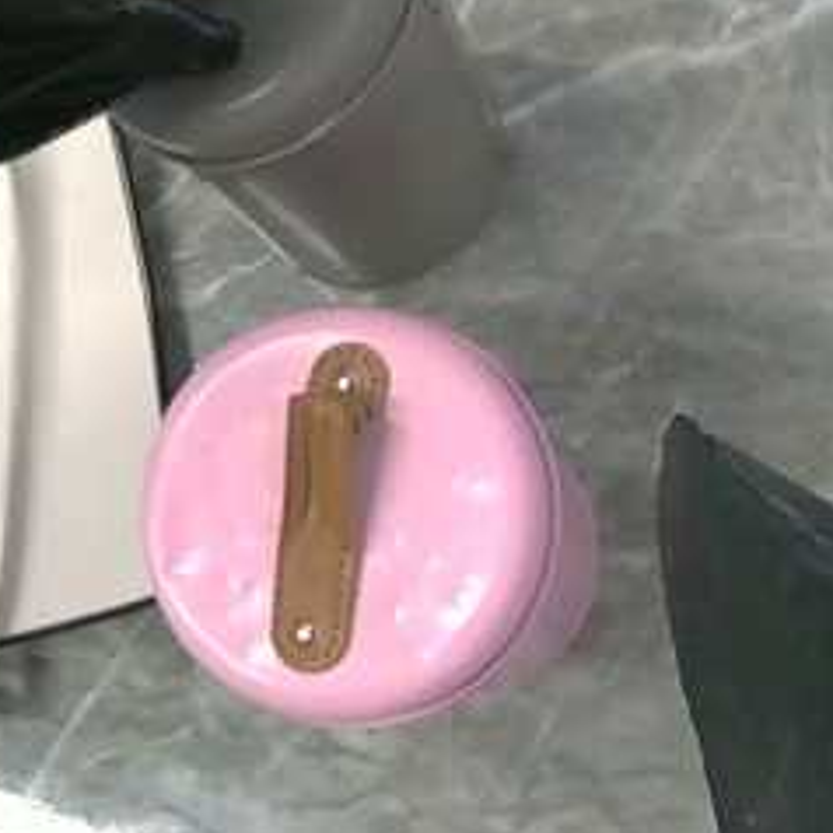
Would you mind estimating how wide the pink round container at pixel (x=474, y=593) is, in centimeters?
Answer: 10.9 cm
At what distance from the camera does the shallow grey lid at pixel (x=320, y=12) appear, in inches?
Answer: 14.8 in
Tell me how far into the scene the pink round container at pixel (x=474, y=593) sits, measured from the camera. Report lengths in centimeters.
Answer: 33.5 cm
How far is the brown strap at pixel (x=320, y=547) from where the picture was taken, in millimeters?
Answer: 342 mm
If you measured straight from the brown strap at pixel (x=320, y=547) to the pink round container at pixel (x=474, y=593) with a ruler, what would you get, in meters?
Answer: 0.039 m
